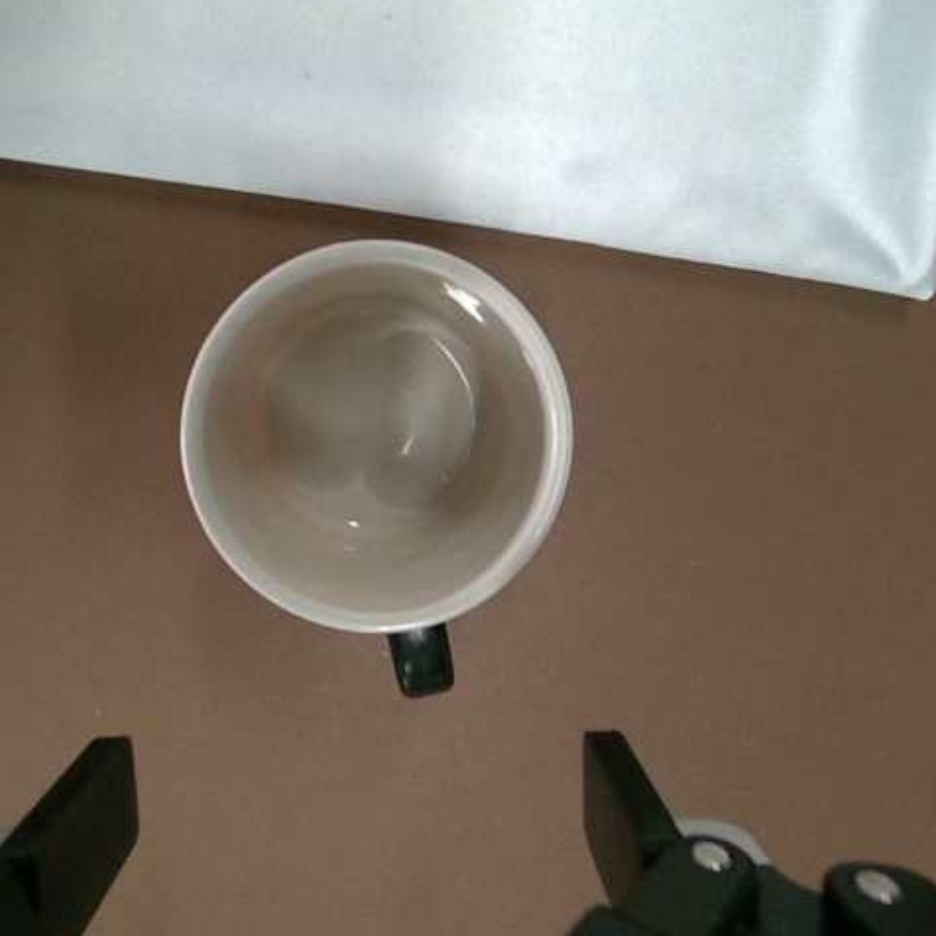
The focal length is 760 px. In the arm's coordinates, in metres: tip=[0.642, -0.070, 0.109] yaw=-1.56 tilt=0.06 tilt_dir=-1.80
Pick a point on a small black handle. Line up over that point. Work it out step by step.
Small black handle: at (421, 651)
Where the gripper would land: (361, 590)
Gap right in the image ≈ 0.017 m
Gap up in the image ≈ 0.002 m
Image right, in the arm's axes = (cos(yaw), sin(yaw)) = (cos(-1.56), sin(-1.56)) = (0.011, -1.000)
Image up, in the arm's axes = (-sin(yaw), cos(yaw)) = (1.000, 0.011)
Move = gap right × image right + gap up × image up = 0.017 × (0.011, -1.000) + 0.002 × (1.000, 0.011) = (0.002, -0.017) m
Target = tip + move = (0.642, -0.070) + (0.002, -0.017) = (0.644, -0.087) m
Length of the move = √(0.002² + (-0.017)²) = 0.017 m
Already lined up (within 0.02 m)? 0.017 < 0.02, so yes
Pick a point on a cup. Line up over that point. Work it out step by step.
Cup: at (378, 419)
Where the gripper would land: (361, 590)
Gap right in the image ≈ 0.007 m
Gap up in the image ≈ 0.062 m
Image right, in the arm's axes = (cos(yaw), sin(yaw)) = (cos(-1.56), sin(-1.56)) = (0.011, -1.000)
Image up, in the arm's axes = (-sin(yaw), cos(yaw)) = (1.000, 0.011)
Move = gap right × image right + gap up × image up = 0.007 × (0.011, -1.000) + 0.062 × (1.000, 0.011) = (0.062, -0.006) m
Target = tip + move = (0.642, -0.070) + (0.062, -0.006) = (0.704, -0.076) m
Length of the move = √(0.062² + (-0.006)²) = 0.062 m
Already lined up (within 0.02 m)? 0.062 ≥ 0.02, so no
